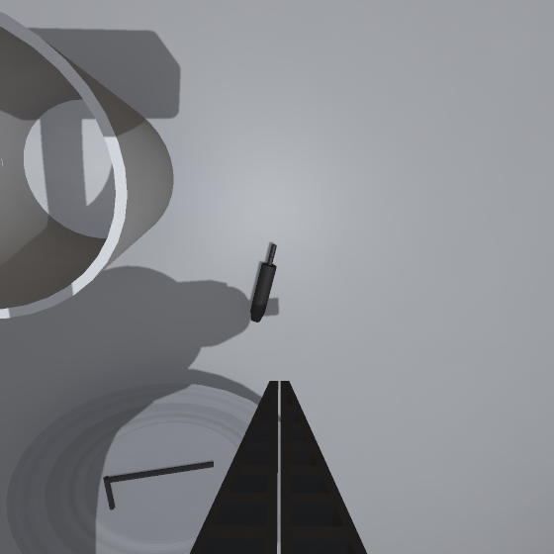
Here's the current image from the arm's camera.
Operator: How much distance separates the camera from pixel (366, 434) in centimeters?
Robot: That's 28.8cm.
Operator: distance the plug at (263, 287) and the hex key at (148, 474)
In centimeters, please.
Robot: ~17.0cm
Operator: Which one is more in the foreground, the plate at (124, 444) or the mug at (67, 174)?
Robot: Going with the mug.
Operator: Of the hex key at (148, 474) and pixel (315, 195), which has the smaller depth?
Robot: pixel (315, 195)
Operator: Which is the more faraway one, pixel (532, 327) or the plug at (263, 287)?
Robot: Pixel (532, 327) is the farther one.
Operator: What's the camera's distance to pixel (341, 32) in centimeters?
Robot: Roughly 19.2cm from the viewpoint.
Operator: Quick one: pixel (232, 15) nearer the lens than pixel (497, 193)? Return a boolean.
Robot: true
